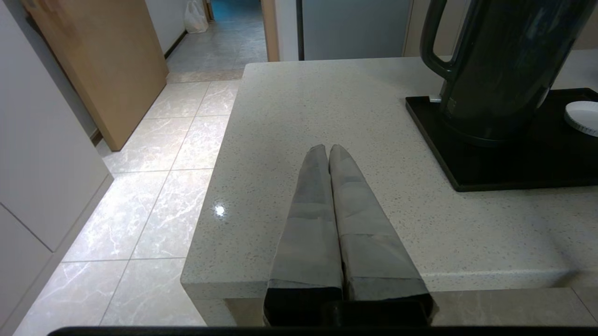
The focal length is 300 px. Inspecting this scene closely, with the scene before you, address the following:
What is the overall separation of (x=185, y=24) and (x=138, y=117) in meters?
2.116

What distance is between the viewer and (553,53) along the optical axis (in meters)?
0.386

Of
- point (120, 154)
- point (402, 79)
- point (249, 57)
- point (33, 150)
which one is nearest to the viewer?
point (402, 79)

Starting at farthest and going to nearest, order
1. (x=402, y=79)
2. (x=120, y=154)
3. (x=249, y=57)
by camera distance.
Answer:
(x=249, y=57)
(x=120, y=154)
(x=402, y=79)

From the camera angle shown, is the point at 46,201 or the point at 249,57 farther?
the point at 249,57

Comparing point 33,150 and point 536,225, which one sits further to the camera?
point 33,150

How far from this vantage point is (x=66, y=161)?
141.7 cm

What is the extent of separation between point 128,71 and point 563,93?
233.6 centimetres

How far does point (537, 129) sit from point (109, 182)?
74.13 inches

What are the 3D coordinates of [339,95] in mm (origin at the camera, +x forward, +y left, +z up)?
(643, -86, 160)

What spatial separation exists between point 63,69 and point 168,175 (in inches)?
29.94

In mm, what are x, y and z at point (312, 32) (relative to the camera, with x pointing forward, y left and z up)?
(1735, -80, 794)

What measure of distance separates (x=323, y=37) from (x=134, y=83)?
1.393 metres

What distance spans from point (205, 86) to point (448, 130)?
8.090 ft

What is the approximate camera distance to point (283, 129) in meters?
0.565

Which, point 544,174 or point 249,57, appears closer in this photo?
point 544,174

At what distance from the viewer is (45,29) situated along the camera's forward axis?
1440mm

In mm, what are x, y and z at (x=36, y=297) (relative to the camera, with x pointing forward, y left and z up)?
(1242, 1076, -516)

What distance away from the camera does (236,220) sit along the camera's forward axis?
412 millimetres

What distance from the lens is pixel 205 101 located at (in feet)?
7.930

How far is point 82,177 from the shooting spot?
4.934 ft

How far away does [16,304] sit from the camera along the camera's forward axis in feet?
3.831

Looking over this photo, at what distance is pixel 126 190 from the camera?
5.476 ft
